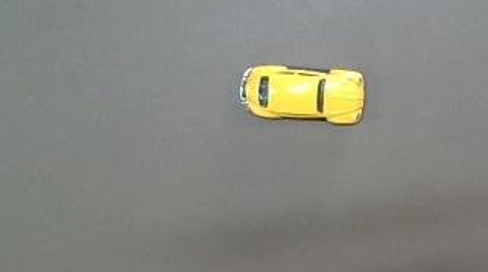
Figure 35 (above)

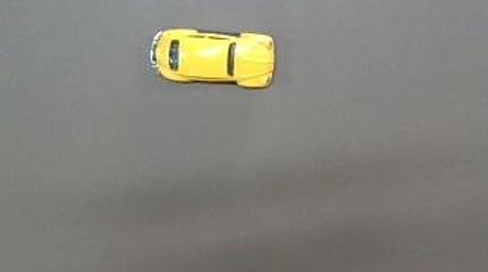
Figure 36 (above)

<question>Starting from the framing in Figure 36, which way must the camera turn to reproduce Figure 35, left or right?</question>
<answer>Left</answer>
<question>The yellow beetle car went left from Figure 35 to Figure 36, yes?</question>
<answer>Yes</answer>
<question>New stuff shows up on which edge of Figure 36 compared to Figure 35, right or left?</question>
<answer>Right</answer>
